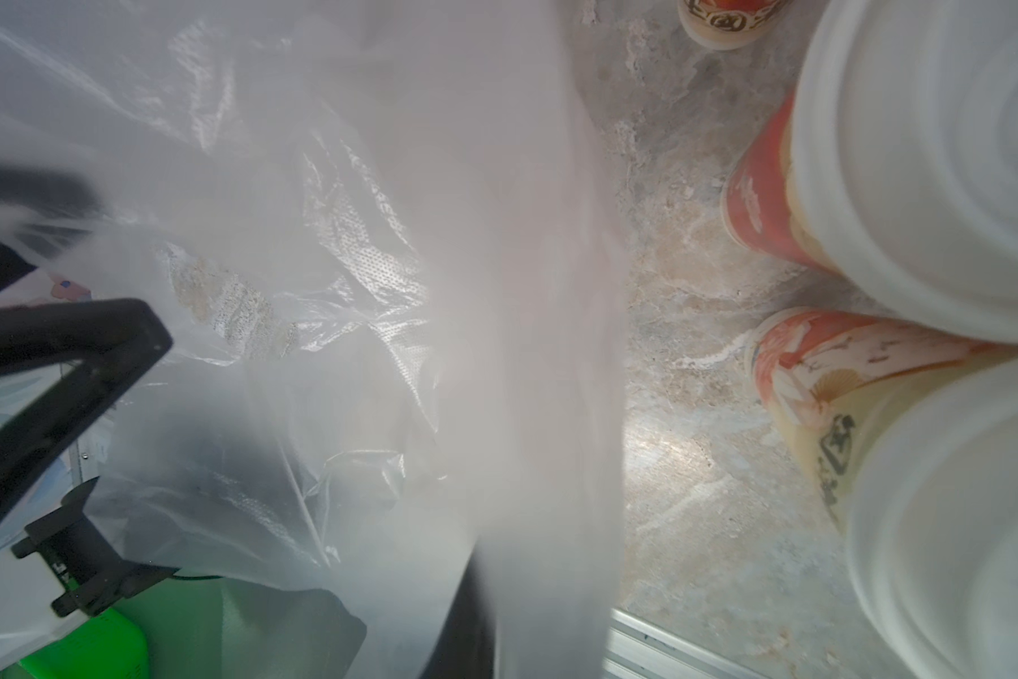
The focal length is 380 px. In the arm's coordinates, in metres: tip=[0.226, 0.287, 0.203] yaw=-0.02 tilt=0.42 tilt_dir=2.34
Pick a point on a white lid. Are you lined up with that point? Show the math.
White lid: pixel (936, 140)
Spot straight below the gripper: (598, 368)
Error right in the image ~ 0.073 m
Error up in the image ~ 0.087 m
Image right, in the arm's axes = (cos(yaw), sin(yaw)) = (cos(-0.02), sin(-0.02)) = (1.000, -0.020)
Image up, in the arm's axes = (-sin(yaw), cos(yaw)) = (0.020, 1.000)
Move = error right * image right + error up * image up = 0.073 * (1.000, -0.020) + 0.087 * (0.020, 1.000) = (0.075, 0.086) m
Goal = tip + move = (0.226, 0.287) + (0.075, 0.086) = (0.301, 0.373) m
Distance to move = sqrt(0.075**2 + 0.086**2) = 0.114 m
Lined up (within 0.02 m)? 0.114 >= 0.02, so no
